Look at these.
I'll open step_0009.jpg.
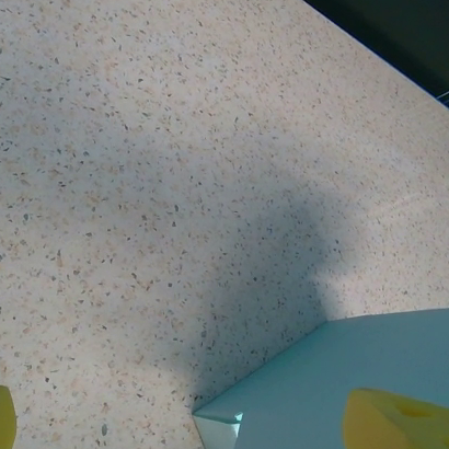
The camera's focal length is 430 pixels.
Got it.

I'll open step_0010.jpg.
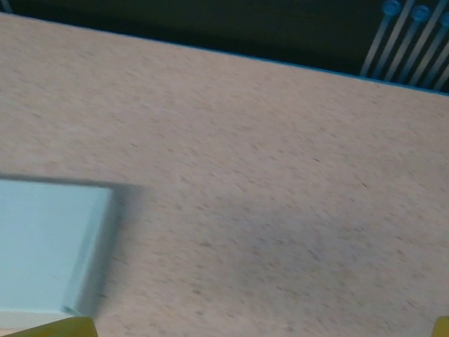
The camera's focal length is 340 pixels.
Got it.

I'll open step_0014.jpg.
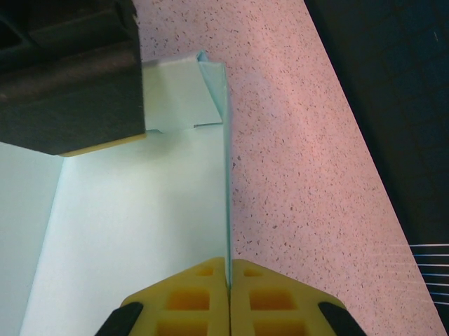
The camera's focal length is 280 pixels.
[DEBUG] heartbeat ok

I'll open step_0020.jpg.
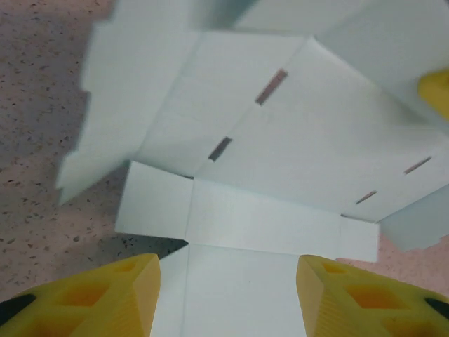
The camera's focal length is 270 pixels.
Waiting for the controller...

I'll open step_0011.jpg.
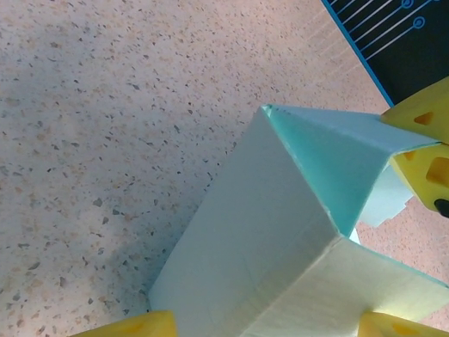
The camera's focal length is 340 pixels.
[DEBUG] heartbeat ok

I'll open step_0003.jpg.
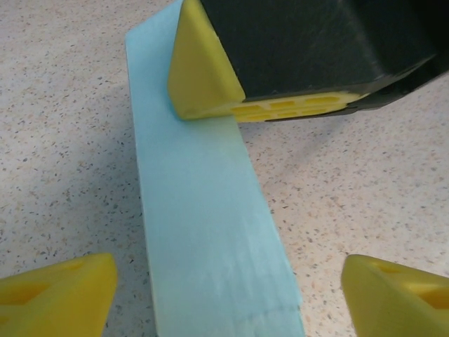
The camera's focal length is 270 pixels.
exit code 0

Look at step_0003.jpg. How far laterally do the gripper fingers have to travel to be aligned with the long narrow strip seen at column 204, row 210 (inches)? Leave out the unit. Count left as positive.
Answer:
+0.3
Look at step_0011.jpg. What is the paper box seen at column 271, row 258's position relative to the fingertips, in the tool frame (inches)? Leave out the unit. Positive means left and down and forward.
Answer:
(+0.0, -0.9, +0.1)
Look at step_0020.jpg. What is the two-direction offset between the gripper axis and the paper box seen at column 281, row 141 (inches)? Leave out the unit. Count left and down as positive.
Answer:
(-1.2, -0.6)
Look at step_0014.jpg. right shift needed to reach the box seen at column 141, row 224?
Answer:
No.
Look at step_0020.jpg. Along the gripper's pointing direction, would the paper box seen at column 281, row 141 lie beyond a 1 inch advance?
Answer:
Yes.
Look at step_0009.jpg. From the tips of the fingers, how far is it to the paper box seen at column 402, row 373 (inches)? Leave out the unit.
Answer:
6.4
